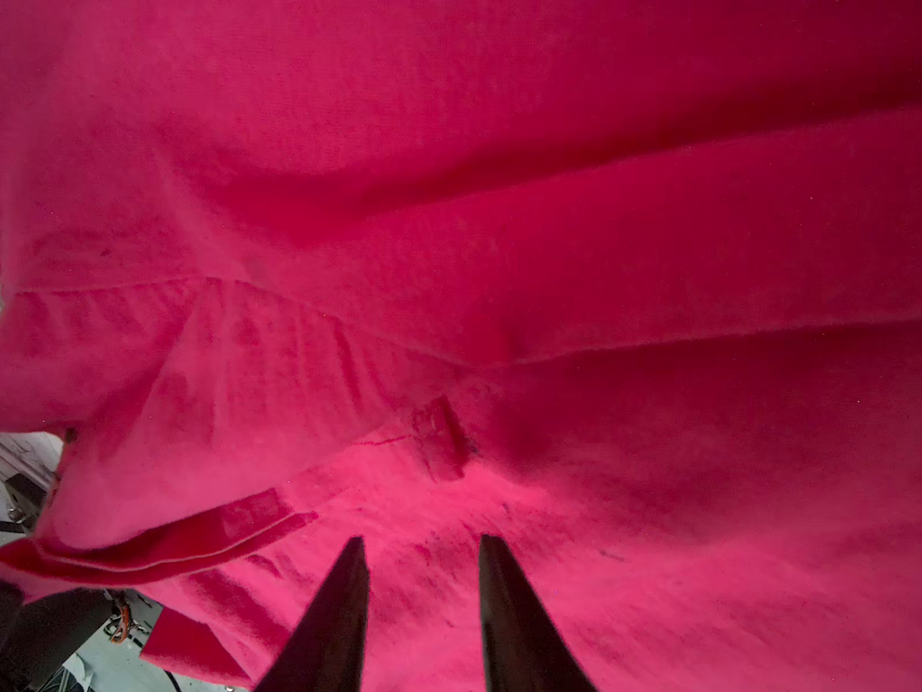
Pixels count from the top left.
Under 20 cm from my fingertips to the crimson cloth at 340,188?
Yes.
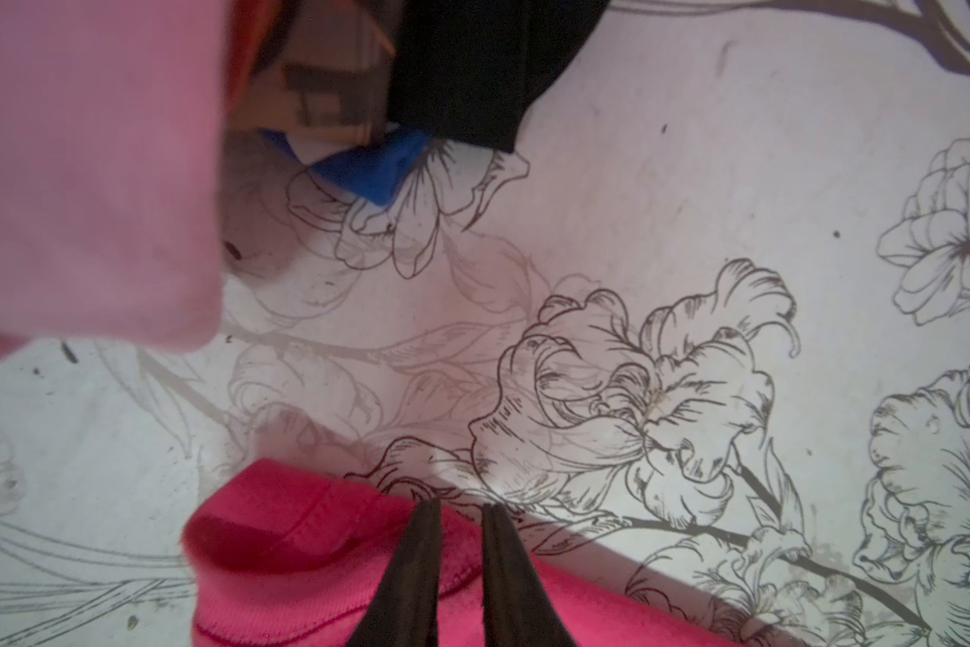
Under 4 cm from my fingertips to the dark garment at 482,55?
No.
